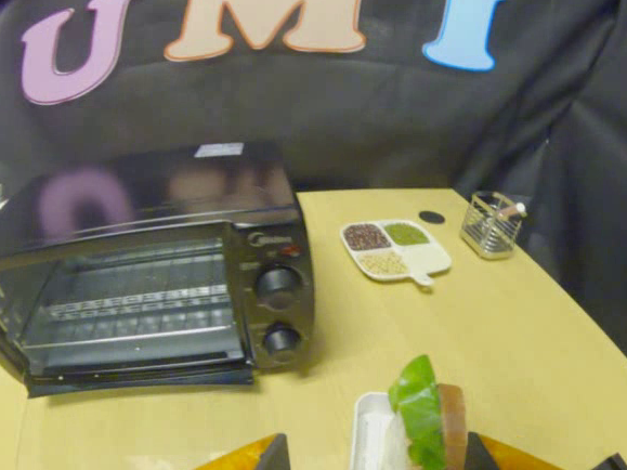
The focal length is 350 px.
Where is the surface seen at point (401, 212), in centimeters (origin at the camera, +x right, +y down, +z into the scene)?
(16.7, -5.3, 67.6)

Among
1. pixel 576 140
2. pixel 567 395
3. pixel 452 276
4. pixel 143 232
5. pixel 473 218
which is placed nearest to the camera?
pixel 143 232

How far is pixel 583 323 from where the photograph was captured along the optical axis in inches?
15.61

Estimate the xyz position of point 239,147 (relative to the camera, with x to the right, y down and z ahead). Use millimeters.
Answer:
(-92, -123, 416)

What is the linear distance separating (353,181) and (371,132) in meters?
0.124

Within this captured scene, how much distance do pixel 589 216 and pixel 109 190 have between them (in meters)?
0.923

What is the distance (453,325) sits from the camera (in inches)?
15.92

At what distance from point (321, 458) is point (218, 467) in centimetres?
19.4

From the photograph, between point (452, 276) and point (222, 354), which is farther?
point (452, 276)

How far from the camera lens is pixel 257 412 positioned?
295 mm

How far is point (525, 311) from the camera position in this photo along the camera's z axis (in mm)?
428

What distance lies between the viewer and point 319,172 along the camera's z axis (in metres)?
0.714

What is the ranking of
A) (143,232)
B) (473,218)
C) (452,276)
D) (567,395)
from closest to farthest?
(143,232) → (567,395) → (452,276) → (473,218)

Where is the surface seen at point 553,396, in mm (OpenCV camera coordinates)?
(255, 192, 278)

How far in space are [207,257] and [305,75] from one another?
422 mm

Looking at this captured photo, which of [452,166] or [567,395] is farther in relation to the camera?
[452,166]

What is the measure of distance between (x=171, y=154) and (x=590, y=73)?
35.19 inches

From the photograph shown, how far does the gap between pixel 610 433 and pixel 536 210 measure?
2.452ft

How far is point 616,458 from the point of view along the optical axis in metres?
0.169

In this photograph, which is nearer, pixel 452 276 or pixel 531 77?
pixel 452 276

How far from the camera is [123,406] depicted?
0.965 feet

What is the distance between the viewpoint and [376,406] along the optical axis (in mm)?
272

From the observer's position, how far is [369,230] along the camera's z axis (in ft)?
1.923
